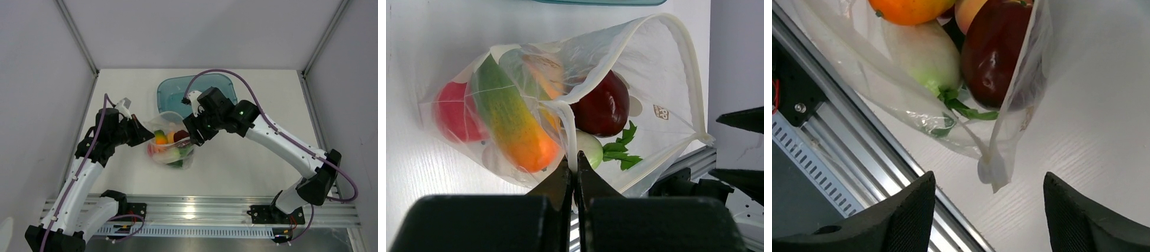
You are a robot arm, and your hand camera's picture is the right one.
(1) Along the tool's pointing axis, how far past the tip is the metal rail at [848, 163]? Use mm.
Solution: 172 mm
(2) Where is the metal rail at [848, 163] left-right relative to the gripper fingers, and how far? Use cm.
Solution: Left 21 cm
